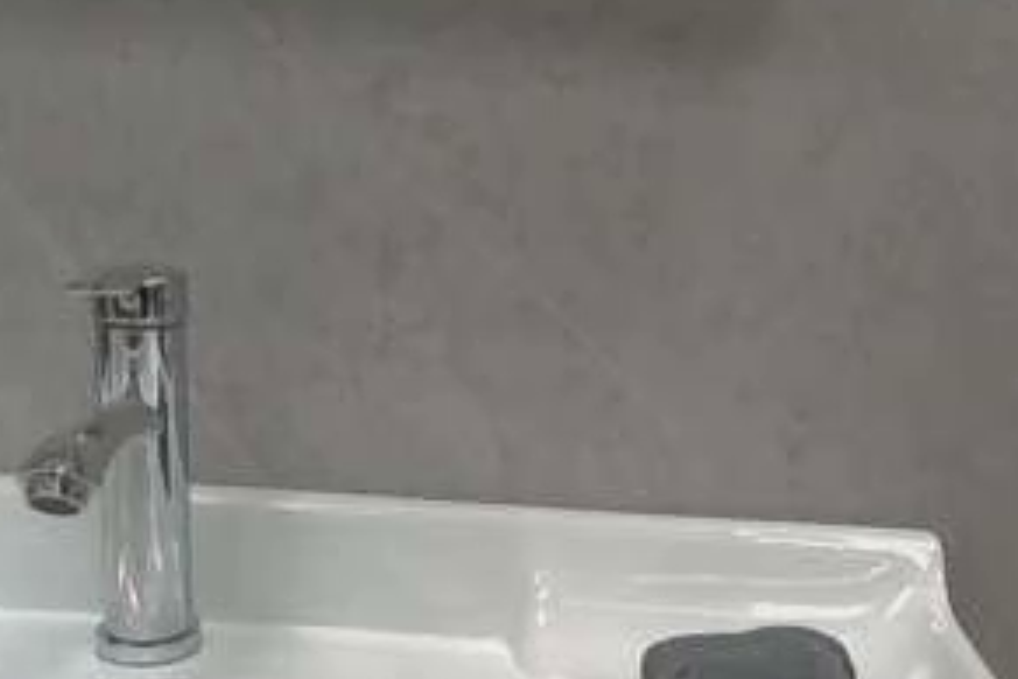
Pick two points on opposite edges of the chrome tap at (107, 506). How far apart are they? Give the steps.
True span ≈ 19.0 cm
Opposite edges: (98, 275), (114, 660)
Span in the image = √((114 - 98)² + (660 - 275)²) = 385 px
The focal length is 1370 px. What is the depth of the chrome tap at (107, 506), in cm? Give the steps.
Depth = focal length · true span / span in the image = 1370 · 19.0 / 385 = 67.6 cm
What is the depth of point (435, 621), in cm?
71.7
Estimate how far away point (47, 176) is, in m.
0.701
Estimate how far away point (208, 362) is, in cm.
72.1
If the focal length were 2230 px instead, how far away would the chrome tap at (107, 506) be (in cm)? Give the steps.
Depth = focal length · true span / span in the image = 2230 · 19.0 / 385 = 110.1 cm
